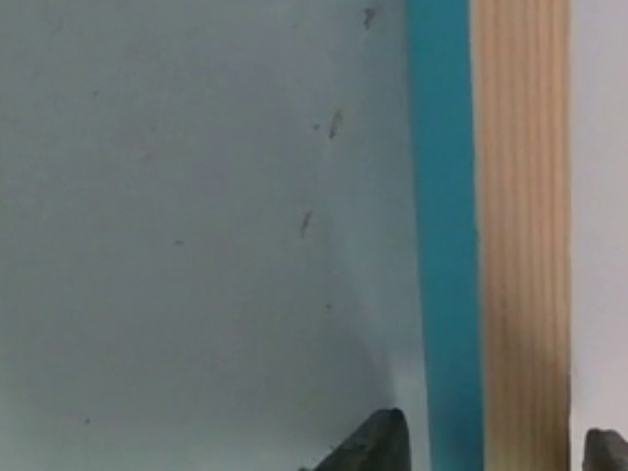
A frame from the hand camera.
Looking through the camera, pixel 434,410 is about 14.6 cm away.
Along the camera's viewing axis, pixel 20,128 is 12.5 cm out.
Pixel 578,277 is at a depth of 15.2 cm.
